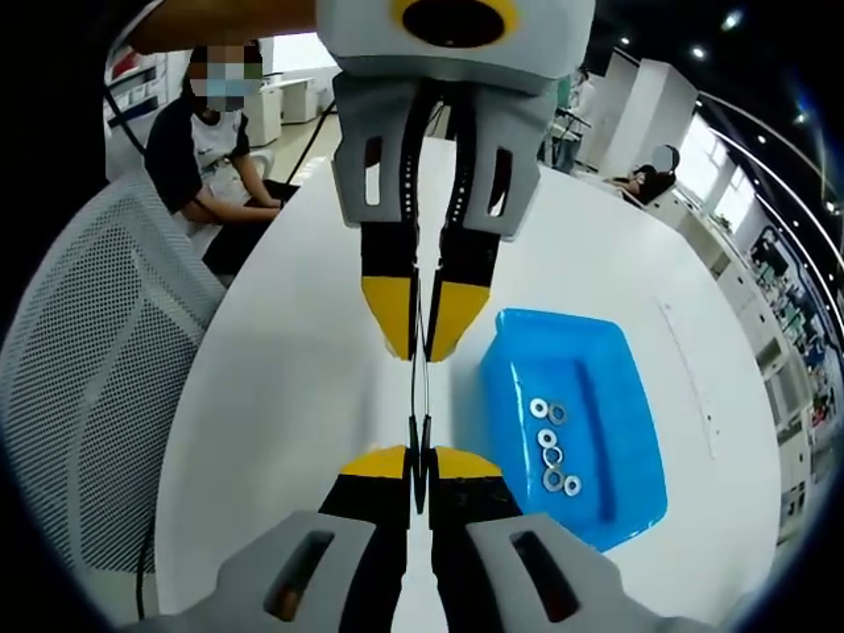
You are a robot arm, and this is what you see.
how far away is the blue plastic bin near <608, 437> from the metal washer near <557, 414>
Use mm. About 54 millimetres.
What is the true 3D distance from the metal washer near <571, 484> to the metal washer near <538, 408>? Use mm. Roughly 69 millimetres in a straight line.
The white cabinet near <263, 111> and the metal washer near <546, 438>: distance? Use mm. Somewhere around 3578 millimetres.
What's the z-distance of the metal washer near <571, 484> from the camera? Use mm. About 161 millimetres.
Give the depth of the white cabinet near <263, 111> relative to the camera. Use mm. About 2020 millimetres.
